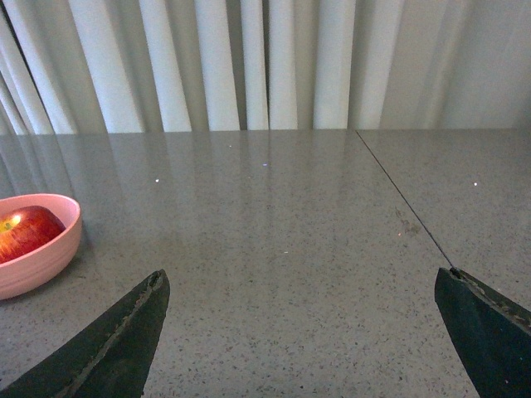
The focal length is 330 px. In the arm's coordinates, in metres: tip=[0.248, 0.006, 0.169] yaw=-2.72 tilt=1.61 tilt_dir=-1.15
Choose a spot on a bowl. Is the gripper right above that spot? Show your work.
Bowl: pixel (37, 252)
Going straight down, the gripper lands: below the picture
Error right in the picture: about -0.201 m
Error up in the picture: about 0.143 m
Picture right, in the arm's axes = (cos(yaw), sin(yaw)) = (cos(-2.72), sin(-2.72)) = (-0.912, -0.409)
Picture up, in the arm's axes = (-sin(yaw), cos(yaw)) = (0.409, -0.912)
Move = error right * picture right + error up * picture up = -0.201 * (-0.912, -0.409) + 0.143 * (0.409, -0.912) = (0.242, -0.048) m
Goal = tip + move = (0.248, 0.006) + (0.242, -0.048) = (0.490, -0.042) m
Length of the move = sqrt(0.242^2 + (-0.048)^2) = 0.247 m
Lined up (within 0.02 m)? 0.247 >= 0.02, so no
